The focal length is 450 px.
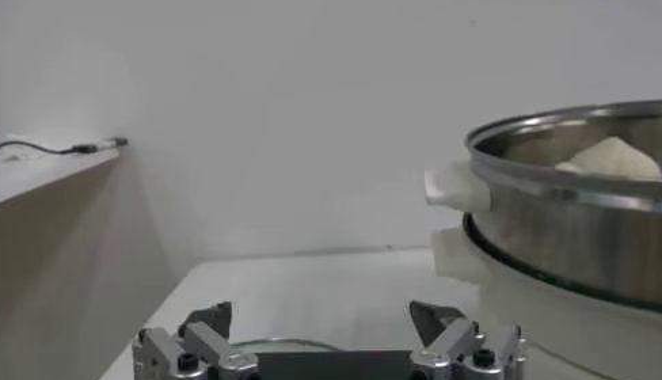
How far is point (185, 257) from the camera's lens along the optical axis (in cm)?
75.7

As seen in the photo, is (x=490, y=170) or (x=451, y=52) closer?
(x=490, y=170)

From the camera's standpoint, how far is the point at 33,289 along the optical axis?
0.799 meters

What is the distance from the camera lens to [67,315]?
0.808 meters

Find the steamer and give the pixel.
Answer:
(593, 242)

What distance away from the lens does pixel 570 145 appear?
45.4 cm

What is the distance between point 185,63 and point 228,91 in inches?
3.13

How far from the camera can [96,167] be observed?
72.9 cm

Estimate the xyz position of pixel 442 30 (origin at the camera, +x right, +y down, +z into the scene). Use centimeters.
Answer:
(15.4, -22.0, 63.7)

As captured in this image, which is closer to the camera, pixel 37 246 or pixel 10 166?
pixel 10 166

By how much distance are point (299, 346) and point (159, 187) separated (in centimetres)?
39.4

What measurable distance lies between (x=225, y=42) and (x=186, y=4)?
0.260ft

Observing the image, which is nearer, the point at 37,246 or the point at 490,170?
the point at 490,170

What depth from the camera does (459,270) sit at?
0.355m

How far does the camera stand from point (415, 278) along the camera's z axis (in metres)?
0.619

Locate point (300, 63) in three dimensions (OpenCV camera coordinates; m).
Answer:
(-0.046, -0.187, 0.663)

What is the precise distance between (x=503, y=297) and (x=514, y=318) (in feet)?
0.051

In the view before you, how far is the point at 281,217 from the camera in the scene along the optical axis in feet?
2.380
